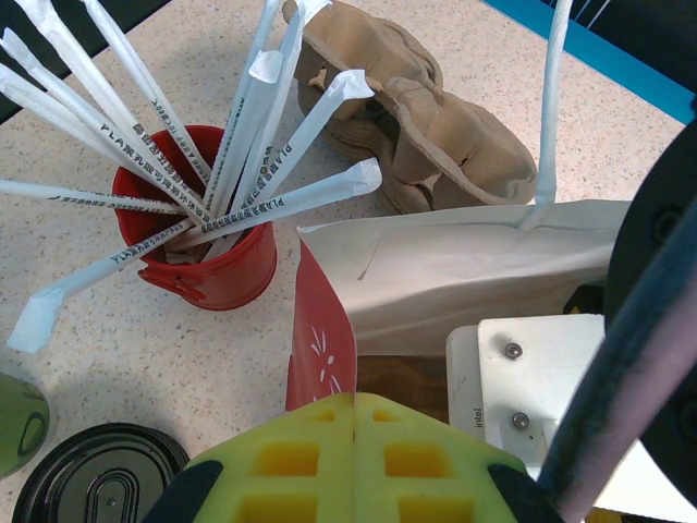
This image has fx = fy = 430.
The olive-green cup sits 27.6 centimetres from the gripper's fingertips.
